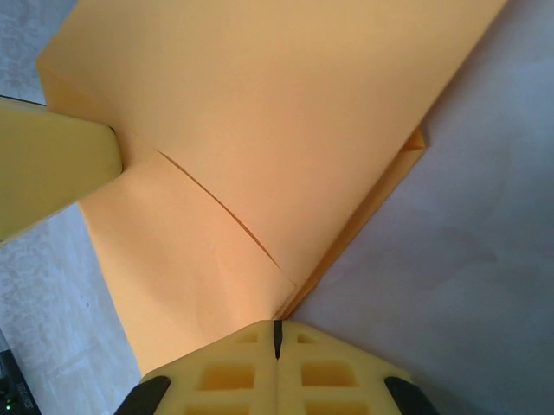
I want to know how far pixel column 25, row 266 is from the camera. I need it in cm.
31.2 centimeters
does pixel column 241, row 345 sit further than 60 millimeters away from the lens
yes
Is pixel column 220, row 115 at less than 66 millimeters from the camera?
no
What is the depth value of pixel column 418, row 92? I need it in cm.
6.3 centimeters
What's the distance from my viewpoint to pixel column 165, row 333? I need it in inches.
5.1 inches
